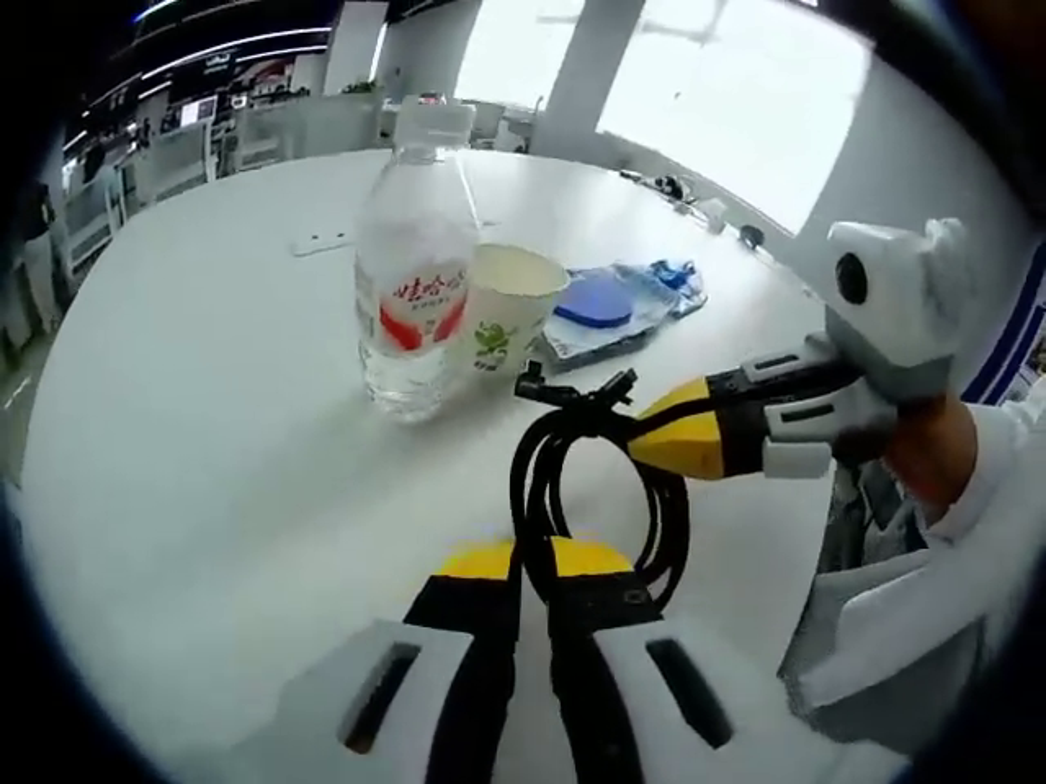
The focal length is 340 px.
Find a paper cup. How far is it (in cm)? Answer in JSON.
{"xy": [496, 311], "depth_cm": 19.9}
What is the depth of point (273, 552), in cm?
12.6
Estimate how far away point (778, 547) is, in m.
0.212
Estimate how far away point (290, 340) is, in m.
0.221
